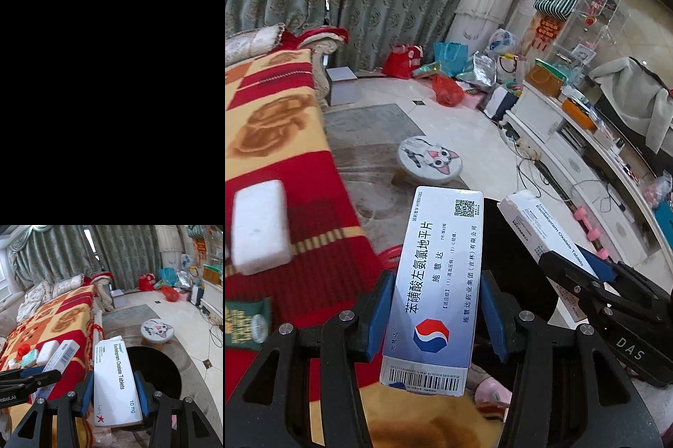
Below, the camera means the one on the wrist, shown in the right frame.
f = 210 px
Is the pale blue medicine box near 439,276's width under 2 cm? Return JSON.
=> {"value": false}
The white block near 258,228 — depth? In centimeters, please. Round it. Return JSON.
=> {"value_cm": 14}
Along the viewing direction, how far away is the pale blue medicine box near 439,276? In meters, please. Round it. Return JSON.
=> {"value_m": 0.11}
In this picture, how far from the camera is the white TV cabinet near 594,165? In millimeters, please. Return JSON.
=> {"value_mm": 1138}
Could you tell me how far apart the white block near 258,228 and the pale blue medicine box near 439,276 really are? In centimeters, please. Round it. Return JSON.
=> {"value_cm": 16}
